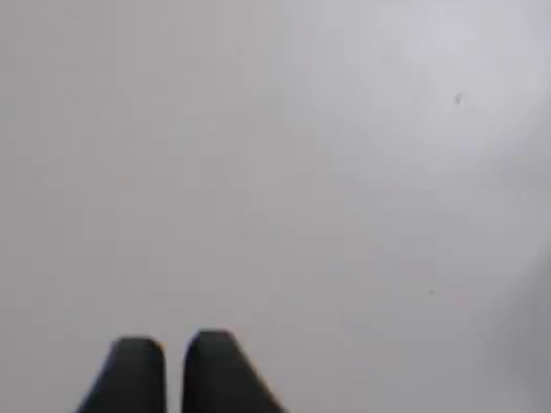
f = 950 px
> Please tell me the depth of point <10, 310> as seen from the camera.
Maybe 30.8 cm.
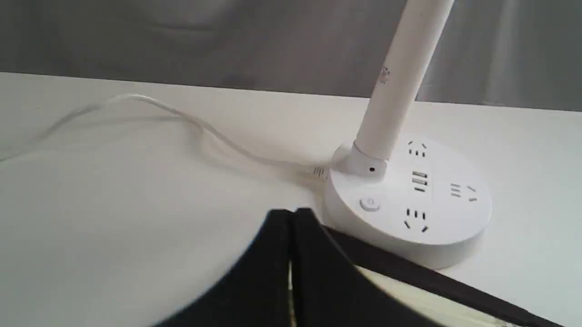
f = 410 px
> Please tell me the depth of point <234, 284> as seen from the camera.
Maybe 7.6 cm.
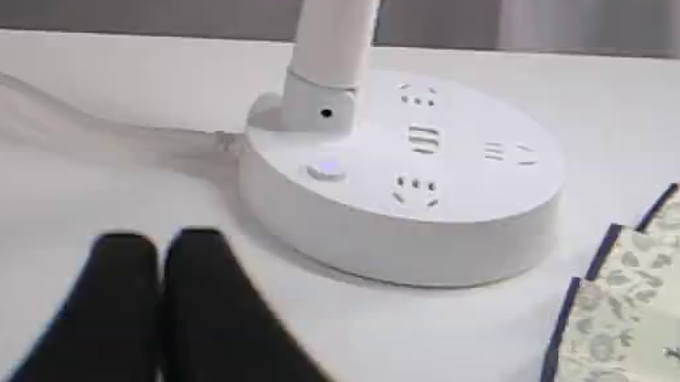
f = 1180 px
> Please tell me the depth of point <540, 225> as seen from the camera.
Maybe 52.7 cm.
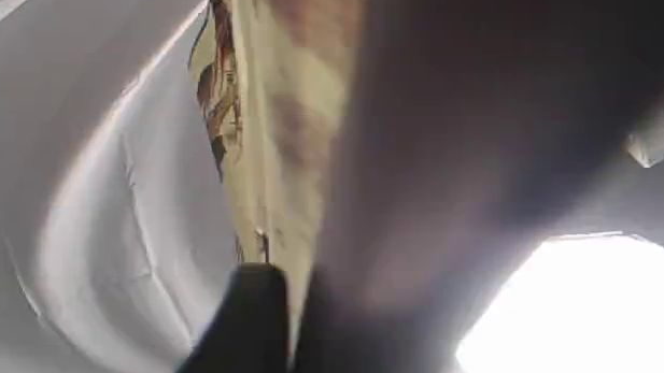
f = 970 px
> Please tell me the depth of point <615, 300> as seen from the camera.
Maybe 272.7 cm.
